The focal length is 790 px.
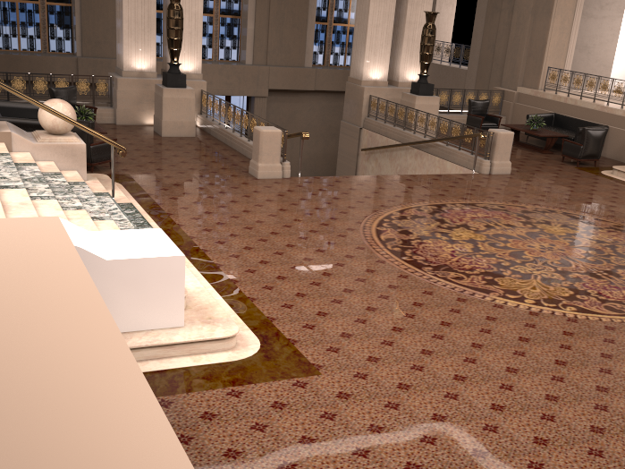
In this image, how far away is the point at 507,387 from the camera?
262 inches

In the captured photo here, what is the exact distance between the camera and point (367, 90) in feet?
64.0

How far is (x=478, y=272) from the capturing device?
31.5ft

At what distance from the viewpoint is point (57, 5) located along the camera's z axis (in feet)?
76.3

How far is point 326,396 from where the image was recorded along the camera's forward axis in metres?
6.23

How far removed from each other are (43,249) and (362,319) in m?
3.17

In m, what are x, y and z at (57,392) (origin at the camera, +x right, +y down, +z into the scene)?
(-1.32, 0.82, 4.04)

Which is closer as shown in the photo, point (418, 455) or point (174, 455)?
point (174, 455)

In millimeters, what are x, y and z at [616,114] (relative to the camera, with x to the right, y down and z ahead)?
(7007, -2750, 18412)

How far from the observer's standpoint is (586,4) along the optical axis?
2703 centimetres

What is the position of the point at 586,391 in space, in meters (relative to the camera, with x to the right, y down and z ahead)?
(2.38, 1.36, 6.68)

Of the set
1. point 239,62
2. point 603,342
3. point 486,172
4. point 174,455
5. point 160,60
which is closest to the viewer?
point 174,455

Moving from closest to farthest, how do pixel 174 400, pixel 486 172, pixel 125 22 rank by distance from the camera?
pixel 174 400
pixel 486 172
pixel 125 22

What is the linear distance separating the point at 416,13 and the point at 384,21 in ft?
2.90

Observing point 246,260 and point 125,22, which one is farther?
point 125,22

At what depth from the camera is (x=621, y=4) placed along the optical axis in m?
25.6

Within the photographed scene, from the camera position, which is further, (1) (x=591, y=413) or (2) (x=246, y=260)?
(2) (x=246, y=260)

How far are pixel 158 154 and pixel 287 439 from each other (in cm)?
992

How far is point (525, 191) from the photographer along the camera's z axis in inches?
562

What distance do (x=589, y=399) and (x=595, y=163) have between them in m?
11.7

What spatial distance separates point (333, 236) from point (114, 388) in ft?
21.7

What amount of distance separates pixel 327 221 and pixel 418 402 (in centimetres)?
525

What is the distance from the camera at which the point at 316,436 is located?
5636 mm
